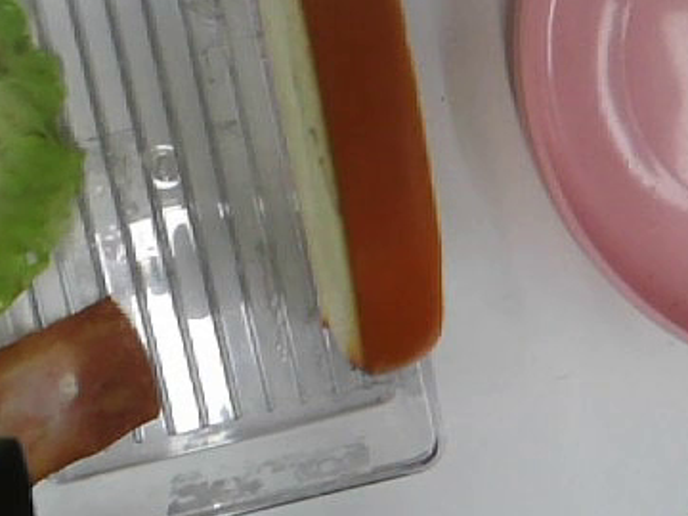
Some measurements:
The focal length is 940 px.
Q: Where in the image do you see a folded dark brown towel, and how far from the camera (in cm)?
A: not in the image
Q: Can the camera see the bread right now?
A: yep
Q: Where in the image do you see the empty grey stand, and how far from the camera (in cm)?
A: no empty grey stand in view
